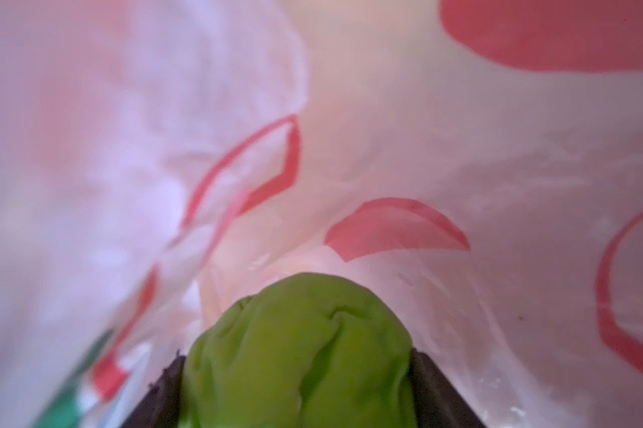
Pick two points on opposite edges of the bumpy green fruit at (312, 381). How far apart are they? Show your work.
True size ≈ 5.2 cm
Edges: (182, 381), (409, 381)
Apparent size = 409 − 182 = 227 px
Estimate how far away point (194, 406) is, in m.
0.072
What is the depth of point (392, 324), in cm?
8.3
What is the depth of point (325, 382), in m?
0.071
